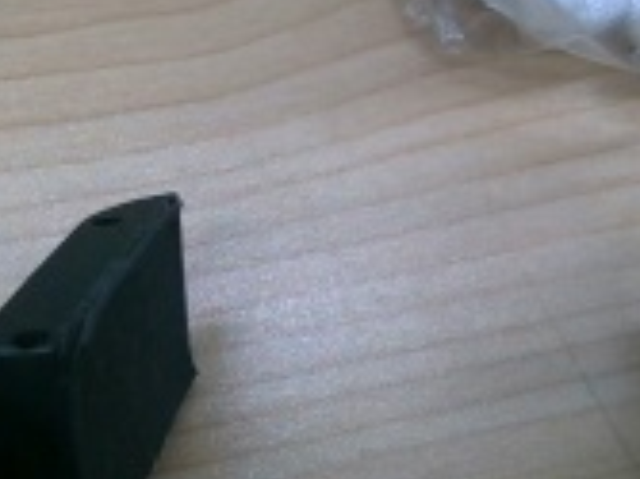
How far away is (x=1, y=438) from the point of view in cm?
6.6

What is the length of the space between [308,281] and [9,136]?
5.1 centimetres

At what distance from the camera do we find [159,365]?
0.08 meters

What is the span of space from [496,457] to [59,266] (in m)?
0.06

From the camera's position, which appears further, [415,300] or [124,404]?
[415,300]

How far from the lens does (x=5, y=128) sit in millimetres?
127

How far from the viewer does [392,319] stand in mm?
110

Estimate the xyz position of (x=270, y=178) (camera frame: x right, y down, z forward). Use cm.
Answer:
(-0.7, -0.9, 12.1)

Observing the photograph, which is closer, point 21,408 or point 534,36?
point 21,408

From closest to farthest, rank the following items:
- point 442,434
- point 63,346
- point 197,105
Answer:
point 63,346, point 442,434, point 197,105

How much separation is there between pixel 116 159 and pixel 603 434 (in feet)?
0.25

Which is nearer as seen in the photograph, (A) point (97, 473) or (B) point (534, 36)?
(A) point (97, 473)

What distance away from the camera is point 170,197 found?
0.291 feet

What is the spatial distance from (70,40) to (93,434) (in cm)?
8.5

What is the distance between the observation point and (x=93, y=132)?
0.414 feet

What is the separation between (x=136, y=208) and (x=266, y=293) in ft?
0.10

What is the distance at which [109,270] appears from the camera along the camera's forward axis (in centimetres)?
7.4

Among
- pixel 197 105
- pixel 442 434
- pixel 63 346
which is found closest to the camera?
pixel 63 346

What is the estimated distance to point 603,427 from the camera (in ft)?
0.34

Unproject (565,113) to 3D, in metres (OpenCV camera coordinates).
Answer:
(0.037, -0.019, 0.124)

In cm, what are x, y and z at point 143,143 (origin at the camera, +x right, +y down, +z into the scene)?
(-2.6, -1.4, 12.5)

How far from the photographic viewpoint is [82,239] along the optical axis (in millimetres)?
81
